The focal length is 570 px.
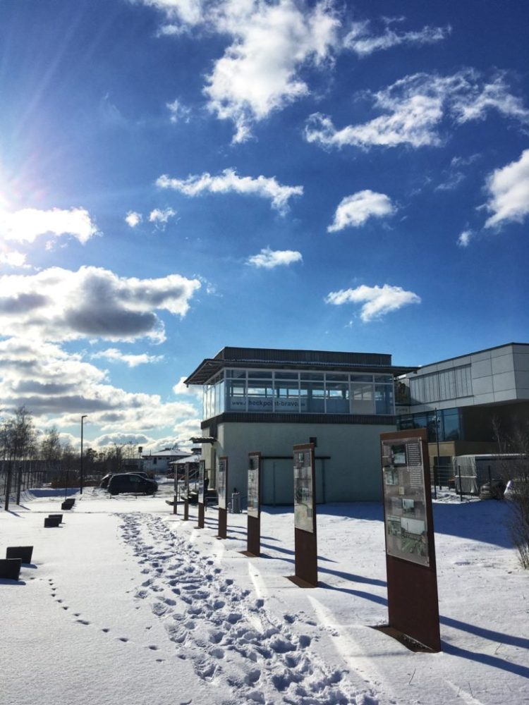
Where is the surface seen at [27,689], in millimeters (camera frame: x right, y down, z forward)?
(-1868, 2656, 4504)

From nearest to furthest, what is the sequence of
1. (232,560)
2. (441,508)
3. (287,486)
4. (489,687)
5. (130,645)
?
1. (489,687)
2. (130,645)
3. (232,560)
4. (441,508)
5. (287,486)

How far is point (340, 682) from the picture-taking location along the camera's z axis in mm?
4723

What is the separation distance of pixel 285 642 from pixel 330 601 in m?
2.03

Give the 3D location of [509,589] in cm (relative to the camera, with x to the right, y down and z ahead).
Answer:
(349, 337, 816)

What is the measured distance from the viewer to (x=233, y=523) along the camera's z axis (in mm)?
19141

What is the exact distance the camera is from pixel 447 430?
2063 inches

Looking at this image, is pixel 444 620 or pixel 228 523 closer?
pixel 444 620

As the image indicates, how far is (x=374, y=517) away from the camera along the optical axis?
20875 mm

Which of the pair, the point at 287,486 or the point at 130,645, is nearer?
the point at 130,645

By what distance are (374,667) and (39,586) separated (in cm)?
563

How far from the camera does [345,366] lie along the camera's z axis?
29.5m

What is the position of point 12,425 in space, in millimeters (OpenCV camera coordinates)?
(-25570, 7403, 58031)

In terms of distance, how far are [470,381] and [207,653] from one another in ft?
159

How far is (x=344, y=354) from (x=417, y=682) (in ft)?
84.7

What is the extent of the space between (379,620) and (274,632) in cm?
134

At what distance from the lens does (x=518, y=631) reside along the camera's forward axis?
6098 millimetres

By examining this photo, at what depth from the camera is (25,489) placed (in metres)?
44.5

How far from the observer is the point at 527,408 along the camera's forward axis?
48.4 m

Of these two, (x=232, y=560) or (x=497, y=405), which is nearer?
(x=232, y=560)

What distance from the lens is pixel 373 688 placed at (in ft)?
15.0

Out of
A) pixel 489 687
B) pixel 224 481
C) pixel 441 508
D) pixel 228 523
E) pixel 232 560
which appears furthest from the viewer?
pixel 441 508

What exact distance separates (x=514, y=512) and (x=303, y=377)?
19.6 meters
